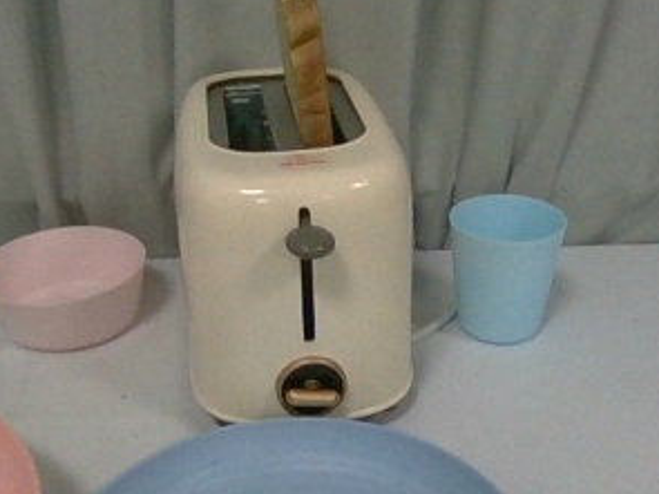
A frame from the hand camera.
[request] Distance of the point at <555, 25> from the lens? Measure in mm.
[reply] ~634 mm
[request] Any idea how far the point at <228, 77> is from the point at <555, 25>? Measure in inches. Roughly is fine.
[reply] ~9 in
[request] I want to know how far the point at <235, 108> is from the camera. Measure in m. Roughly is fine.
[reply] ~0.58 m
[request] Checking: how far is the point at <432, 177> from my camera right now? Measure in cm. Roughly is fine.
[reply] ~70 cm
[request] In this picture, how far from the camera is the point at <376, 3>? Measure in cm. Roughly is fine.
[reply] ~61 cm
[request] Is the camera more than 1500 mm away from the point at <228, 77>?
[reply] nope
